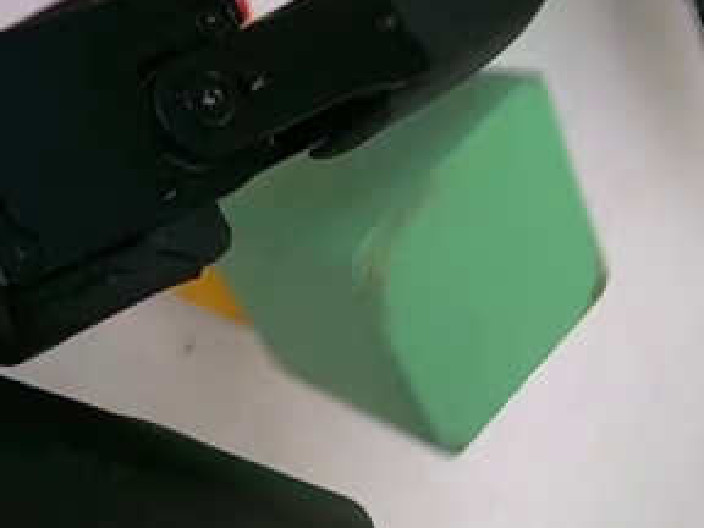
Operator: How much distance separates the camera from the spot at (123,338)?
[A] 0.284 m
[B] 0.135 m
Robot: A
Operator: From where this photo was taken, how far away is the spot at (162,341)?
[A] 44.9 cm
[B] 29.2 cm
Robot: B
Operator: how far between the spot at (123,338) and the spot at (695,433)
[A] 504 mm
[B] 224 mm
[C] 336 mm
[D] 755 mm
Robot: C
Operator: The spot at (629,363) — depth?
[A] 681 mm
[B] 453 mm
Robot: B
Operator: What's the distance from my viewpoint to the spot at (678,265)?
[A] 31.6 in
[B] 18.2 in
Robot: B
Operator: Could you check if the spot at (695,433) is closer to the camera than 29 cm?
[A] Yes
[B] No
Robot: B
